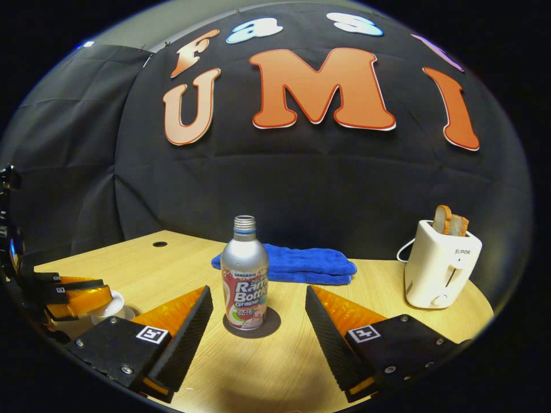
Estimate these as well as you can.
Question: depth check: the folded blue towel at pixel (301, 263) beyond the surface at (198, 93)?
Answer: No

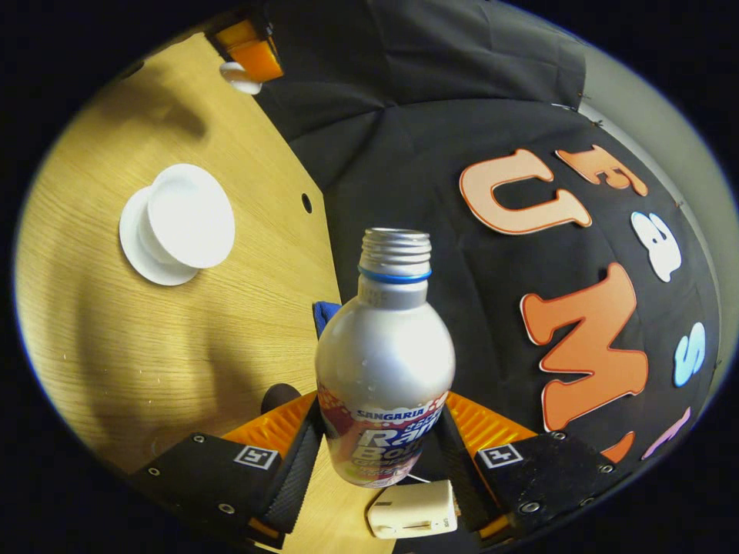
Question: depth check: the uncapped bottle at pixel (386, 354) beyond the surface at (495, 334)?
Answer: No

